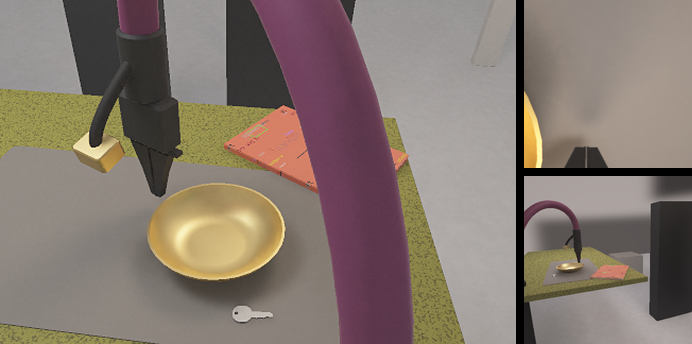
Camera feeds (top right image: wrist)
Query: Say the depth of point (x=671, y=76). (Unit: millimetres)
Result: Relative to the camera, point (x=671, y=76) sits at a depth of 133 millimetres.
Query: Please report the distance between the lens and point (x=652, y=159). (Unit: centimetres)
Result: The camera sees point (x=652, y=159) at a depth of 14.9 centimetres.
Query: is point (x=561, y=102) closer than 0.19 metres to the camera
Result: yep
